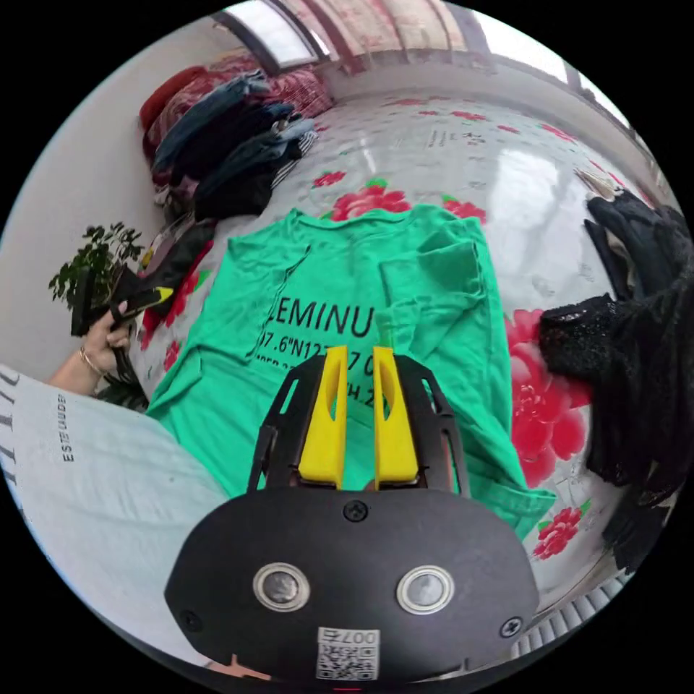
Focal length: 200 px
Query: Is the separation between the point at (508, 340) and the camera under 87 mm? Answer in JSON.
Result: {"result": false}
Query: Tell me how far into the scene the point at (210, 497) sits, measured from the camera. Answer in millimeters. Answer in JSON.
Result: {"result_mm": 206}
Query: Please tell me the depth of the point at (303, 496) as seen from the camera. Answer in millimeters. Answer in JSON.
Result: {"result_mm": 47}
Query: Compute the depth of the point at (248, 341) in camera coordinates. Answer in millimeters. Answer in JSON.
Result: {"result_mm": 286}
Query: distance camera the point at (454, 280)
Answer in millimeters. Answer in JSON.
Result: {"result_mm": 204}
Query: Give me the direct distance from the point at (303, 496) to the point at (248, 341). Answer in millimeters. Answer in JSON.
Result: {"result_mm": 280}
